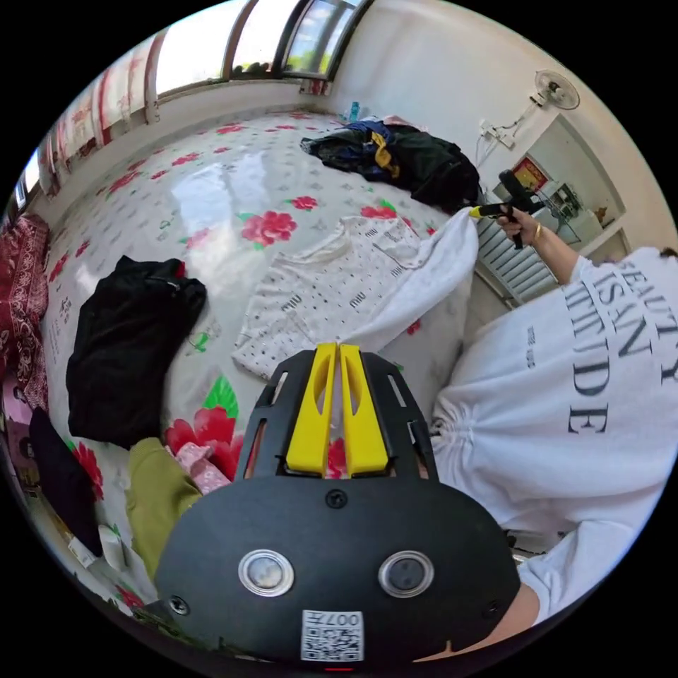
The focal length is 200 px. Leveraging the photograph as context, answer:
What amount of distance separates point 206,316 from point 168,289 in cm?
10.8

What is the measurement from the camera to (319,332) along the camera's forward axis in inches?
17.70

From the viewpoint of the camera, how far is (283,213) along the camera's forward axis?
561mm

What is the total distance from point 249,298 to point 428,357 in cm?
47.9

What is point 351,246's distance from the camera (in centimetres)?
57.1

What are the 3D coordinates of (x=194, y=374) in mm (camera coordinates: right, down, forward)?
(-310, 65, 346)

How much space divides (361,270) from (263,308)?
292 mm

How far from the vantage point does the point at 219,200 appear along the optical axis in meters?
0.523

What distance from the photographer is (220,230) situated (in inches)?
18.98

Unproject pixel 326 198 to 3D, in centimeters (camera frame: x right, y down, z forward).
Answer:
(-6.0, -55.3, 64.0)

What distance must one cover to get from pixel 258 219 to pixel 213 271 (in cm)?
23.6

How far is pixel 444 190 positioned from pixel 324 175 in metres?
0.635

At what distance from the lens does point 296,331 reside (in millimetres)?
438

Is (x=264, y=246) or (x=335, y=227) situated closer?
(x=264, y=246)

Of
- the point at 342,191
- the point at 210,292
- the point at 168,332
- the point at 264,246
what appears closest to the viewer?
the point at 168,332

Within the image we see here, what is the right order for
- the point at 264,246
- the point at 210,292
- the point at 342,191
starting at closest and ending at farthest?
the point at 210,292, the point at 264,246, the point at 342,191

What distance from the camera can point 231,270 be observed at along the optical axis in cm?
44.8

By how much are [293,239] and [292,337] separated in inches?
12.35

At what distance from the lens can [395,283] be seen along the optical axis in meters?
0.563

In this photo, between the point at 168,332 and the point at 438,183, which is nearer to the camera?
the point at 168,332

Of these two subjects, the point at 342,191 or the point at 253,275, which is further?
the point at 342,191

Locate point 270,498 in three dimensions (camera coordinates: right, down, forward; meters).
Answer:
(-0.021, 0.044, 0.044)

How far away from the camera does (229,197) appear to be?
0.540 metres
